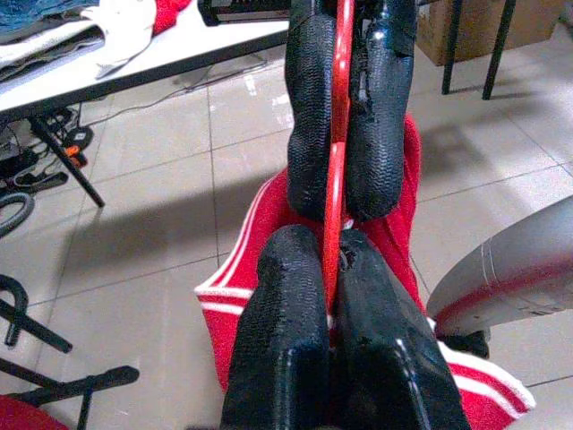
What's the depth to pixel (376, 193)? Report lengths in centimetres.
8.3 cm.
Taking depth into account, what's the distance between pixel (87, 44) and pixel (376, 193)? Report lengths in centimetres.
63.7 cm.
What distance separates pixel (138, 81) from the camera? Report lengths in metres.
0.472 m.
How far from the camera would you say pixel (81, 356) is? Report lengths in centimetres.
100.7 cm.
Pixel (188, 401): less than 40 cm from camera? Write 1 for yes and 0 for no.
0
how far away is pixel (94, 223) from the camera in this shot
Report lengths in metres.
1.333 m.
